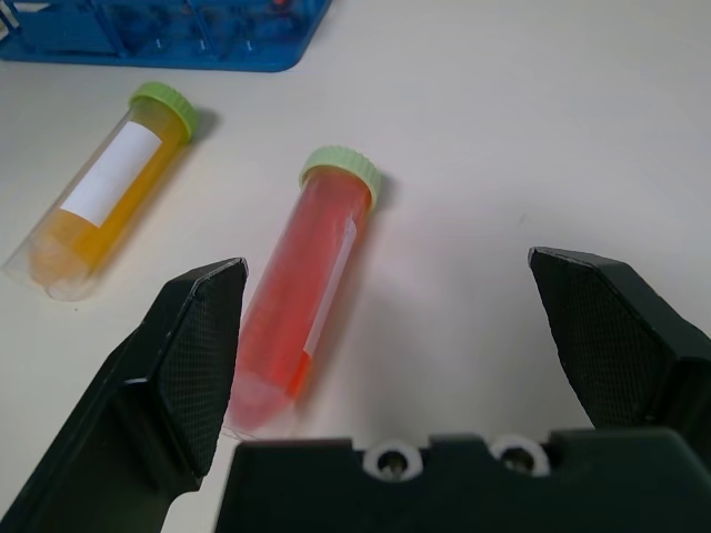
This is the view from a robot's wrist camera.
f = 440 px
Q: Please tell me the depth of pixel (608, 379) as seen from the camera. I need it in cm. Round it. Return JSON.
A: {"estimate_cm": 7}
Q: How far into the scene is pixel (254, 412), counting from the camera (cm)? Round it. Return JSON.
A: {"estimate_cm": 14}
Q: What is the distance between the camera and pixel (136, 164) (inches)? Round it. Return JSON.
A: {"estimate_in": 8}
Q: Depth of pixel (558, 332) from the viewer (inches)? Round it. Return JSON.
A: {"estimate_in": 4}
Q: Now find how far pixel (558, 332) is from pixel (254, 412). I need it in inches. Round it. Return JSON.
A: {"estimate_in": 4}
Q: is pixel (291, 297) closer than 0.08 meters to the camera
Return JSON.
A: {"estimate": false}
